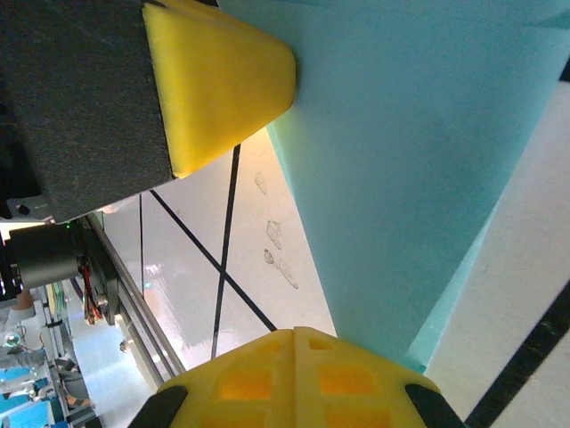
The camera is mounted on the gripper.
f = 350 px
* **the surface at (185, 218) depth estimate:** 17.3 cm.
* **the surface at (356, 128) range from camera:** 8.3 cm.
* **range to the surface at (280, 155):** 10.7 cm.
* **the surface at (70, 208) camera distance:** 8.3 cm.
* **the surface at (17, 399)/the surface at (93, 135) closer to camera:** The surface at (93, 135).
